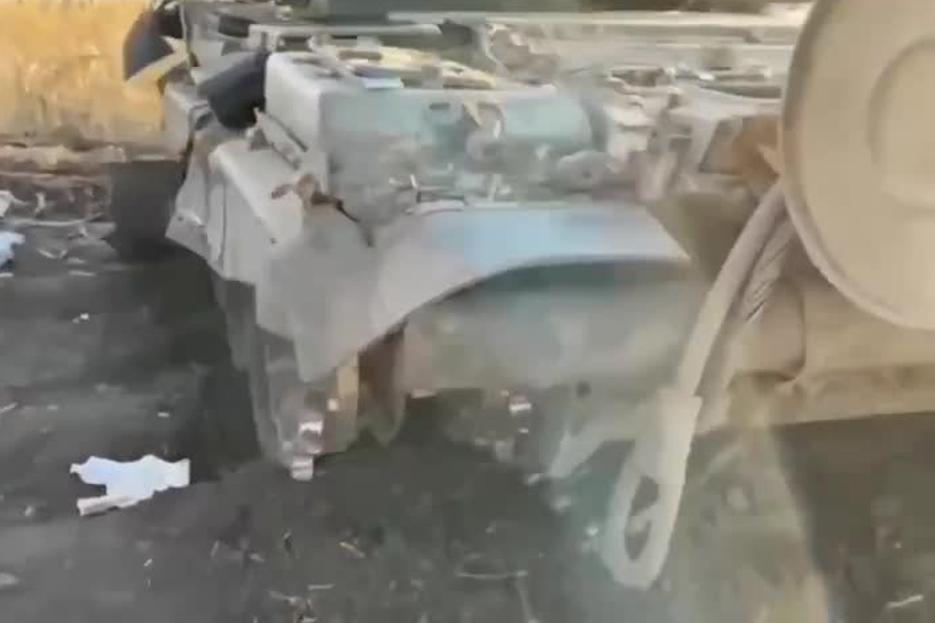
What's the distance from my viewpoint to the metal mudguard located at [430, 268]? (in feet) Roughly is fine. 12
How far does the camera sit from the spot at [828, 471]? (in feet) Roughly is fine. 13
the depth at the spot at [931, 460]? (in feet) Roughly is fine. 13
Tell me how far into the scene the spot at [728, 302] sits, measured from the camera. (in feet) Roughly is fine. 12
At what distance from the camera does the spot at [780, 300] appear? (in feet) Roughly is fine. 12
How far are the metal mudguard located at [430, 268] and the spot at [780, 300] from each other? (in feet) Roughly is fine. 2
